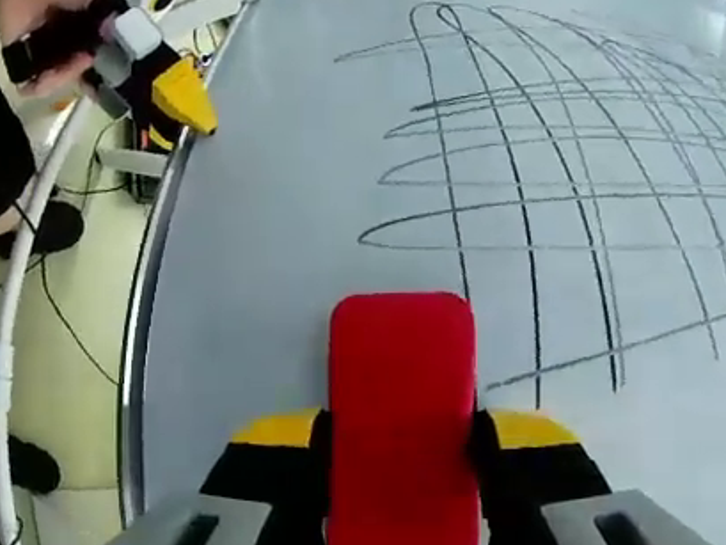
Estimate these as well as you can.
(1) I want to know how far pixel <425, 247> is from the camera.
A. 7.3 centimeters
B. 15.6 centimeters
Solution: B
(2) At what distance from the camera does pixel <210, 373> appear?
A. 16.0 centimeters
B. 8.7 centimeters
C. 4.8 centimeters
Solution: A
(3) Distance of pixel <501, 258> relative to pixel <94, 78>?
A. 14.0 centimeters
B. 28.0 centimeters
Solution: B
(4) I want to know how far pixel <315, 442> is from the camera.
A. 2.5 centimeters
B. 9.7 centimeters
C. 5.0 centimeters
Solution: B
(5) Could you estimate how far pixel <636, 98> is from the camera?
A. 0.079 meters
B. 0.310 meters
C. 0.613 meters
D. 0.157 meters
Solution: D
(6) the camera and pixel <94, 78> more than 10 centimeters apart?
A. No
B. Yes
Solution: B
